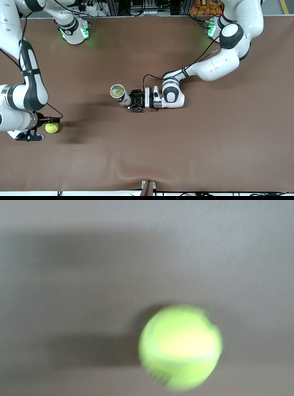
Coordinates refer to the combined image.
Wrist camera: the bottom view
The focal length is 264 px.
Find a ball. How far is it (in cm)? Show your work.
Pixel: (180, 345)
Edges: (151, 318), (209, 375)
Apparent size = √((209 - 151)² + (375 - 318)²) = 81 px
Real size ≈ 6.5 cm
Distance from the camera = focal length × real size / apparent size = 264 × 6.5 / 81 = 21.2 cm
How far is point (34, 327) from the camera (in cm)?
24.7
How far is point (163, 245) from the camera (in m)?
0.22
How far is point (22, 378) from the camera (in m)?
0.26
